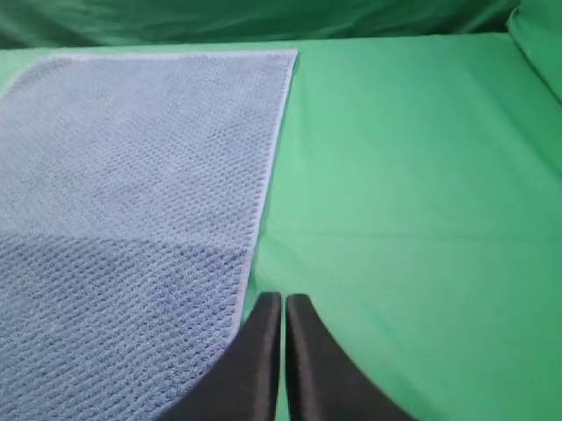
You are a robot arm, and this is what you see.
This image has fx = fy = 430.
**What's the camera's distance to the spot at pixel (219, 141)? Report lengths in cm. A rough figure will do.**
48cm

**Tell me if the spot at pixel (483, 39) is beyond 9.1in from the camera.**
yes

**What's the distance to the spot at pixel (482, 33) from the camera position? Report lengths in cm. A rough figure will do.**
57cm

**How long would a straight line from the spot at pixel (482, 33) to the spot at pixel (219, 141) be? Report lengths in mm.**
379mm

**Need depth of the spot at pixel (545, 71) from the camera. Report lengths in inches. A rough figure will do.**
19in

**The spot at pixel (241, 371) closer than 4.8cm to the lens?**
no

